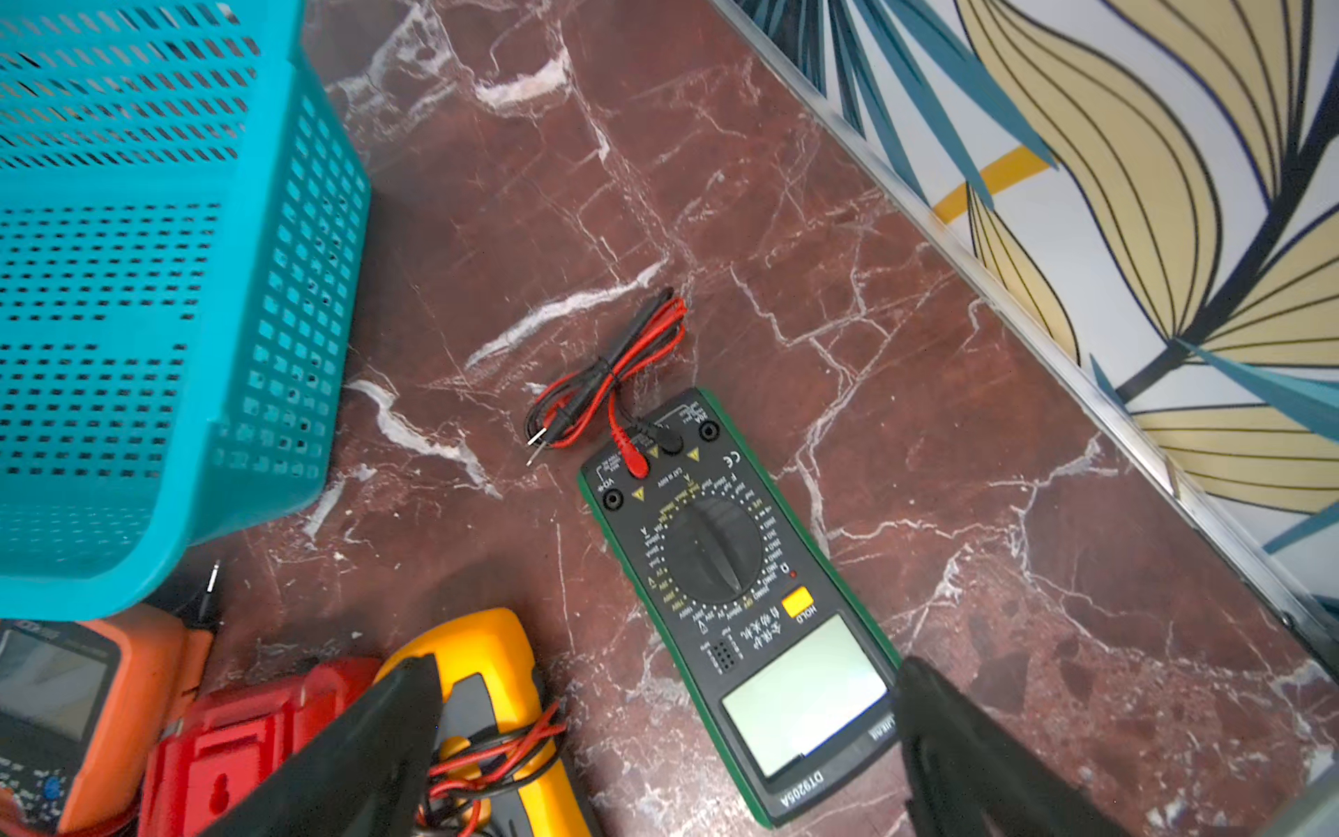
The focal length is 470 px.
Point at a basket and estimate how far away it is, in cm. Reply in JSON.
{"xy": [183, 181], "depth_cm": 30.5}
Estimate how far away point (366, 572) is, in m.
0.256
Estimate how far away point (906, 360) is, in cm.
25.4
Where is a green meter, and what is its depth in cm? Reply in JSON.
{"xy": [788, 664], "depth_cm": 20.6}
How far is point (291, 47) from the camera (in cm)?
19.6
